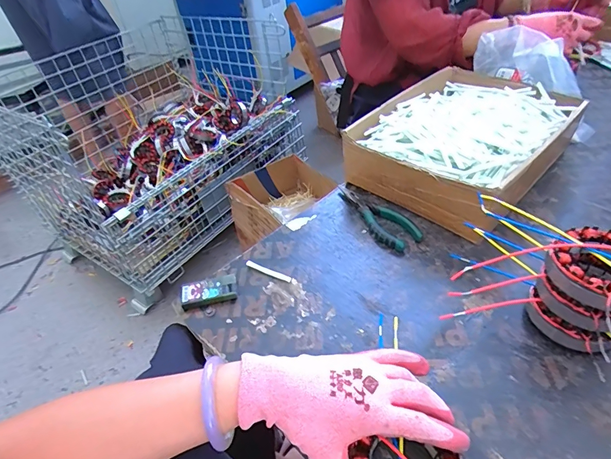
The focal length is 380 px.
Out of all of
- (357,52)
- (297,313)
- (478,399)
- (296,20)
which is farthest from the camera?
(296,20)

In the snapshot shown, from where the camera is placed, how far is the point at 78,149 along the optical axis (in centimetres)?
155.8

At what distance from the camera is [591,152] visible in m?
0.64

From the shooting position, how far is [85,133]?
1.46 m

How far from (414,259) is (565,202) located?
25.9cm

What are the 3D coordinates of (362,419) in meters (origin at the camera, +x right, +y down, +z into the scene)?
(0.043, 0.141, 0.285)

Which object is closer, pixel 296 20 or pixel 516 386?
pixel 516 386

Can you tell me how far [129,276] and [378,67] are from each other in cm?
90.9

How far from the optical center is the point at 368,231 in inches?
21.24

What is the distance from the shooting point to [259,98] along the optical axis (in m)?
1.39

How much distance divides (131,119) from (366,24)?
1085mm

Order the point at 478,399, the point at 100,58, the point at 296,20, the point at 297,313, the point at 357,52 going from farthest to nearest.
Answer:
the point at 100,58
the point at 296,20
the point at 357,52
the point at 297,313
the point at 478,399

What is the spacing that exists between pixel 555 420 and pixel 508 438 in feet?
0.15

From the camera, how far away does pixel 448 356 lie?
395mm

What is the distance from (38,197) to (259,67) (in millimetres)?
887

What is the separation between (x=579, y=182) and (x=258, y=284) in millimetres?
510

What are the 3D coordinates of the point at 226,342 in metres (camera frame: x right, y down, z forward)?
(-0.089, 0.127, 0.430)

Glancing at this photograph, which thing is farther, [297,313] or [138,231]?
[138,231]

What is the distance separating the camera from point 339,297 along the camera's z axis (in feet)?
1.52

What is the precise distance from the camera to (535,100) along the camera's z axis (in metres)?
0.63

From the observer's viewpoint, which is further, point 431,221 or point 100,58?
point 100,58

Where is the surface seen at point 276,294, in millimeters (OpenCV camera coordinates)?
(-36, 80, 475)

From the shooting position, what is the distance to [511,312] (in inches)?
17.14
